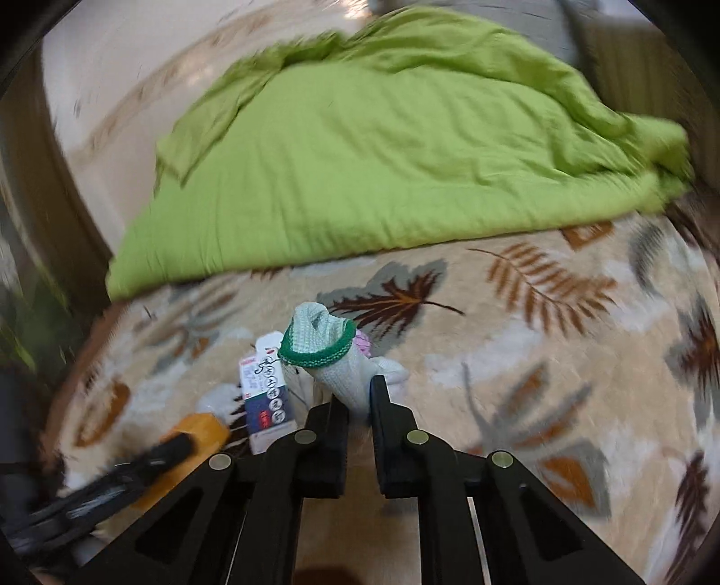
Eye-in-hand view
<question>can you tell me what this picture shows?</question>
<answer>a black gripper is holding a whitish knit cloth item over a patterned bed, with a small box nearby and bulky bedding at the back.</answer>
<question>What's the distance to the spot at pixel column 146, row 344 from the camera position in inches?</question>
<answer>Approximately 12.7 inches.</answer>
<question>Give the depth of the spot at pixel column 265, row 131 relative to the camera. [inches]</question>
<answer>Approximately 13.7 inches.</answer>
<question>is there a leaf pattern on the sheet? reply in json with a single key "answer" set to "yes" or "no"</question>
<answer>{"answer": "yes"}</answer>
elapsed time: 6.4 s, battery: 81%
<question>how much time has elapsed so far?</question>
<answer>6.4 s</answer>
